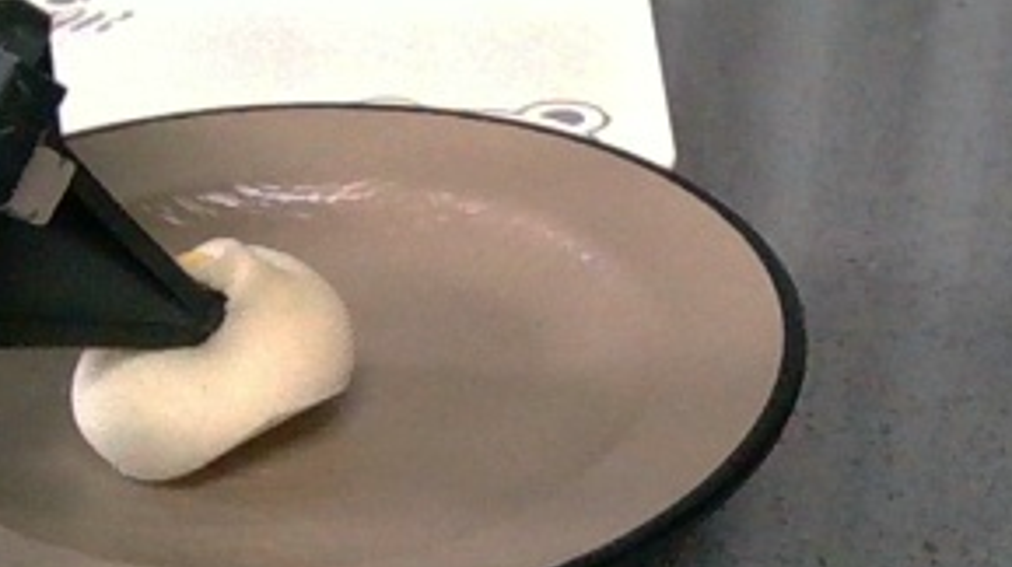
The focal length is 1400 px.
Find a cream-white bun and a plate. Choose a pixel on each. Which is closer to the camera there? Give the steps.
Cream-white bun: pixel (166, 414), depth ≈ 28.0 cm
Plate: pixel (579, 330), depth ≈ 33.9 cm
Compare the depths: 28.0 < 33.9
Closer to the camera: cream-white bun
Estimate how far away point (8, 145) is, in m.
0.23
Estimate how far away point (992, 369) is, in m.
0.38
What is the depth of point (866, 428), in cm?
35.6
